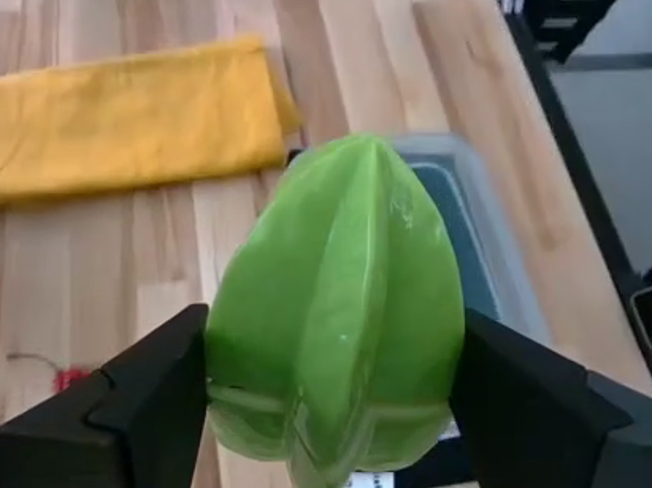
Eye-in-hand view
Question: Which one is more in the foreground, pixel column 541, row 116 or the green star fruit @ column 337, row 316? Use a full sentence.
Answer: In the comparison between pixel column 541, row 116 and the green star fruit @ column 337, row 316, the closer to the camera is the green star fruit @ column 337, row 316.

Question: What's the z-distance of pixel column 246, row 452 from the camera in inches? No need to be exact. Use a full sentence.
Answer: The depth of pixel column 246, row 452 is 4 inches.

Question: Tell me the distance from the camera to pixel column 103, row 49. Measure in inches. No need to be exact. Use a full sentence.
Answer: From where the picture was taken, pixel column 103, row 49 is about 17 inches away.

Question: How far into the scene is pixel column 59, row 295, counting from the camera in inches? No need to be exact. Use a full sentence.
Answer: From the viewpoint of this photo, pixel column 59, row 295 is 13 inches away.

